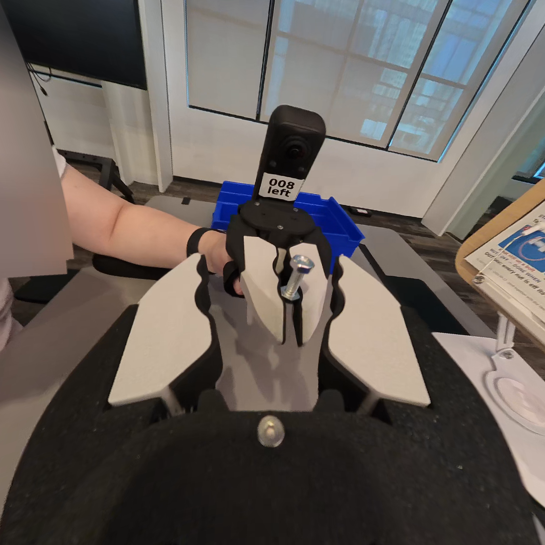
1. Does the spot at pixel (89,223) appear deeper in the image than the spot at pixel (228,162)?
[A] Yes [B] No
B
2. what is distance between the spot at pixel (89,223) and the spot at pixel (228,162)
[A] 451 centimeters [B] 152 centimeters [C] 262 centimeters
C
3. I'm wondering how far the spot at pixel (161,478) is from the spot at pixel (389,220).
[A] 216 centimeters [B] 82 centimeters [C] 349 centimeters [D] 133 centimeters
C
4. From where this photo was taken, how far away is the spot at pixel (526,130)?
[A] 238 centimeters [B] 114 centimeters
A
